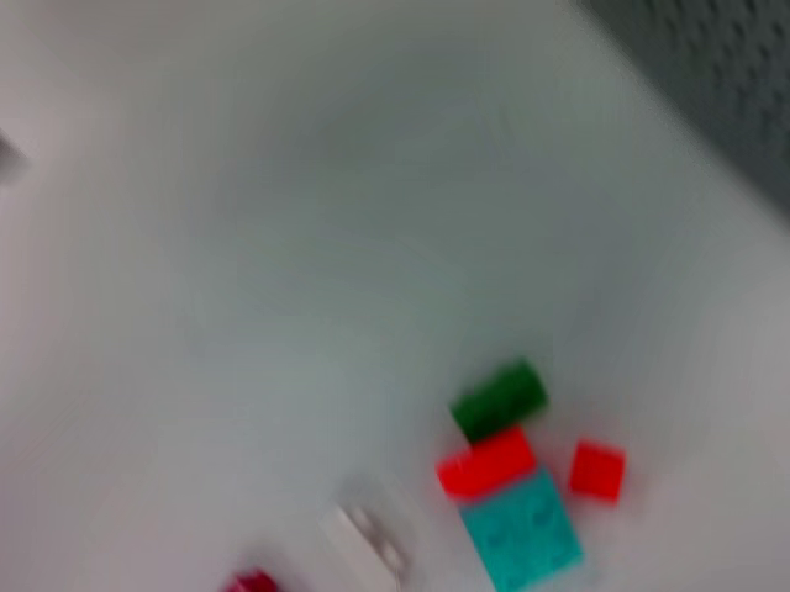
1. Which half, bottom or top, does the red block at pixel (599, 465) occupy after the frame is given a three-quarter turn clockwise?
Top
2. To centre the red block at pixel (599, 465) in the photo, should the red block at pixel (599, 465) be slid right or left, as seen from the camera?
Left
